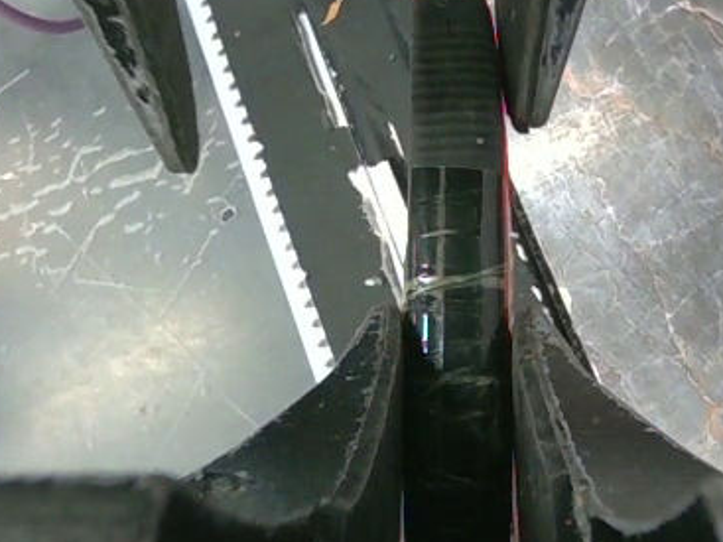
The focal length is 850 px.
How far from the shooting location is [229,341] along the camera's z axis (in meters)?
0.474

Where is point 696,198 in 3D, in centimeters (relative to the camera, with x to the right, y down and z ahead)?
(15.1, -3.3, 36.7)

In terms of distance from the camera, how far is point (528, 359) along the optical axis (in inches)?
4.46

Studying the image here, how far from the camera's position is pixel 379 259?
435mm

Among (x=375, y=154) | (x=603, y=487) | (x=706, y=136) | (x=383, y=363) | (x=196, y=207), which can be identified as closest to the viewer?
(x=603, y=487)

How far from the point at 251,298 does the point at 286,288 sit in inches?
0.88

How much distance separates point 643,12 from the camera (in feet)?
1.251

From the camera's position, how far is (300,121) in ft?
1.507

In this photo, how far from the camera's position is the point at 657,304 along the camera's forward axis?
37.4 centimetres

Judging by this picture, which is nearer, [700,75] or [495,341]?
[495,341]

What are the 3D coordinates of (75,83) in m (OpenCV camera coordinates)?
(-0.170, -0.114, 0.533)

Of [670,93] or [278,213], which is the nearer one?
[670,93]

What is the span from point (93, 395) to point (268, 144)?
0.178 metres

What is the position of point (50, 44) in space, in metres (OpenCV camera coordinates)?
(-0.189, -0.140, 0.544)

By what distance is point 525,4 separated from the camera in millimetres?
130

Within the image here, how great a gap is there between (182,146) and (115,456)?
0.398 metres

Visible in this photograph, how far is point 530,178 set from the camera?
1.324 feet

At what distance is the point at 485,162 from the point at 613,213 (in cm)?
26.2

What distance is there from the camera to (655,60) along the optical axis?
37.8cm

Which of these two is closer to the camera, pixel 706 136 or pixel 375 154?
pixel 706 136

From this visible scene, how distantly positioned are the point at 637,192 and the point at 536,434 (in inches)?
12.31

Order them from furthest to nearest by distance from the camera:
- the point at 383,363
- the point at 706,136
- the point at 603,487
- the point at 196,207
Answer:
the point at 196,207 → the point at 706,136 → the point at 383,363 → the point at 603,487

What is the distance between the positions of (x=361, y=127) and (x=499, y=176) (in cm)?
31.2
